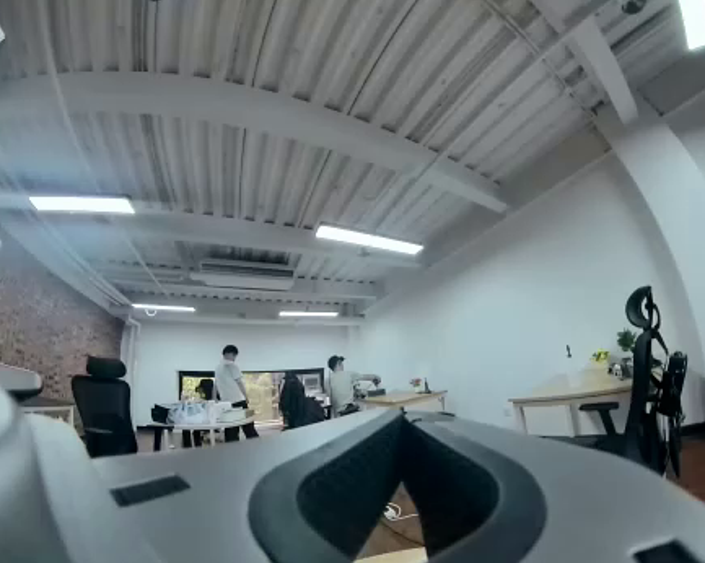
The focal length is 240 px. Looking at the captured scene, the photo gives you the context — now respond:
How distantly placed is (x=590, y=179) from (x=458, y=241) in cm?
174.6

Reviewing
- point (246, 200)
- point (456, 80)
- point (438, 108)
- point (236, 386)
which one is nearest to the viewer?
point (456, 80)

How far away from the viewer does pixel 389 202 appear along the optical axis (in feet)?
9.179

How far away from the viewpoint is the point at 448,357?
3160 millimetres

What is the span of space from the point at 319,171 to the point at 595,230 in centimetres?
262.8

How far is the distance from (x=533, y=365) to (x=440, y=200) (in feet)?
7.061

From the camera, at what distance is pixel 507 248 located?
2.399 metres

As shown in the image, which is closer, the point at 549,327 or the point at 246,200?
the point at 549,327

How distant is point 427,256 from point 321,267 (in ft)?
6.053

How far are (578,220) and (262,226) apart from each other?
3.425m

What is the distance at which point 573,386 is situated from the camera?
3.558ft

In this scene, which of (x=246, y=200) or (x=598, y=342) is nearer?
(x=598, y=342)

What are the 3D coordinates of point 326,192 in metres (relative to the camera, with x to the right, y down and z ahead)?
(-0.297, -0.949, 2.615)

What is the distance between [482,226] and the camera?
2667 millimetres

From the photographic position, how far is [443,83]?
1445mm

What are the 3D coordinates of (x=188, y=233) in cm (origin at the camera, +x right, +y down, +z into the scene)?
(-188.1, -53.9, 264.3)

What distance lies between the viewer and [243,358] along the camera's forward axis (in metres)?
5.012

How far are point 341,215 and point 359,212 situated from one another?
22.4 centimetres

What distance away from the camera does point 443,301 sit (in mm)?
3325

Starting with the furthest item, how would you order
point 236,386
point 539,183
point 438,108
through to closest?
point 236,386
point 539,183
point 438,108

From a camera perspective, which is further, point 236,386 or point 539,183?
point 236,386

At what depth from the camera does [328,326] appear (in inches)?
224.83

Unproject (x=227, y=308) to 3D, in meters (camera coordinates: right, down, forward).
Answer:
(-2.540, 0.522, 4.882)
